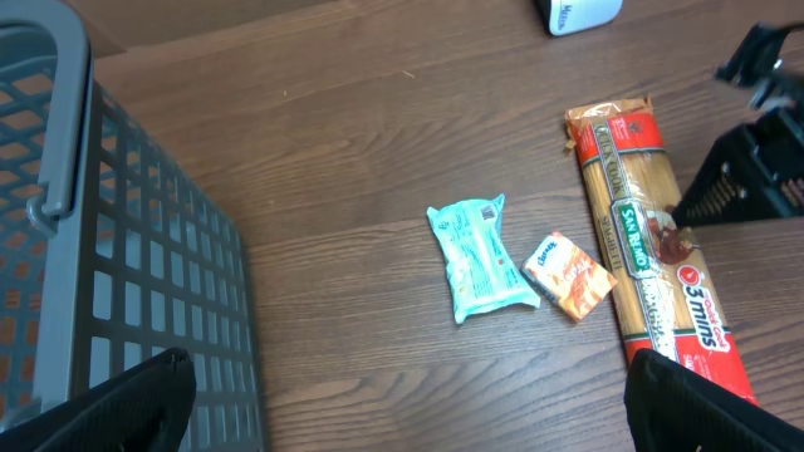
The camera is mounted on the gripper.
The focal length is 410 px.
sideways move needed to align with the teal packet, in inches? Round it.
=> 3in right.
Range to the teal packet, in inches? Round it.
=> Around 15in.
